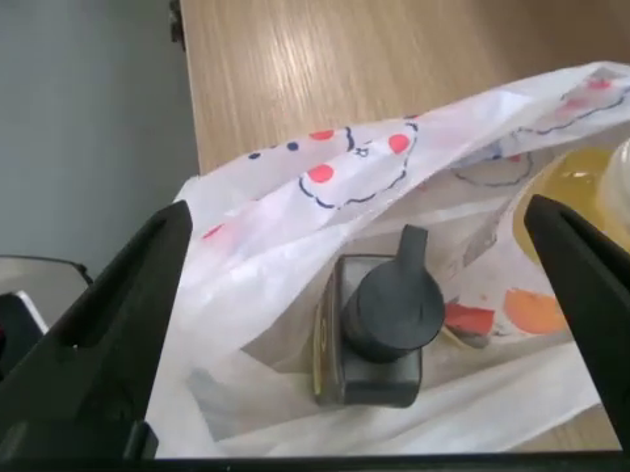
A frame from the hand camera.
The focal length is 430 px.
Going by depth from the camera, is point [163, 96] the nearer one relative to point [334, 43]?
No.

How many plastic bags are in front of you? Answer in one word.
One

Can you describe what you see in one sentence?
An open white plastic bag with red and blue printing sits on a wooden surface between two black gripper fingers, holding an item with a black top and a container with something yellow in it.

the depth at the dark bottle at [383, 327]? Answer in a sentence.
Relative to the camera, the dark bottle at [383, 327] sits at a depth of 0.158 m.

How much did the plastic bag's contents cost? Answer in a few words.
I can't tell from the photo.

